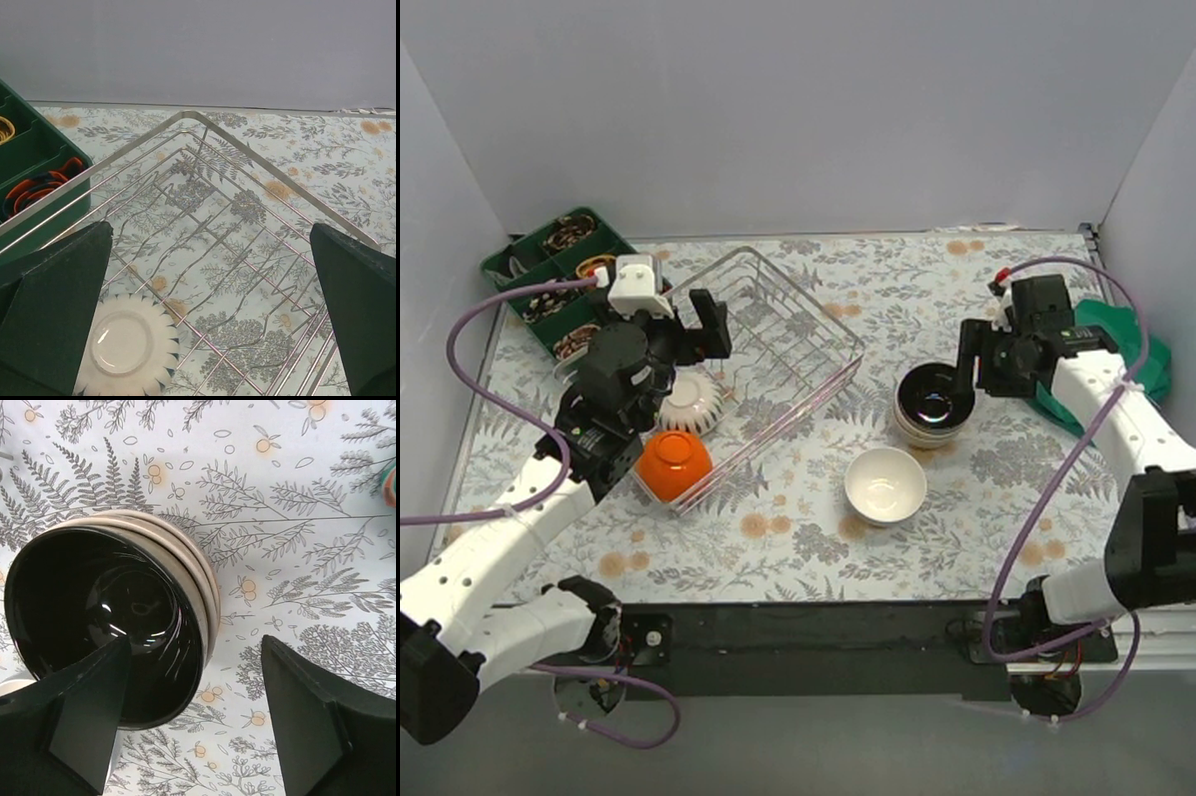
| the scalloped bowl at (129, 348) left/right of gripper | left |
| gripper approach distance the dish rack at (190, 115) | 11.3 inches |
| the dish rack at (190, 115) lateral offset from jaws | 1.2 inches to the left |
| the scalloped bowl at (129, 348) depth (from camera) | 12.0 inches |
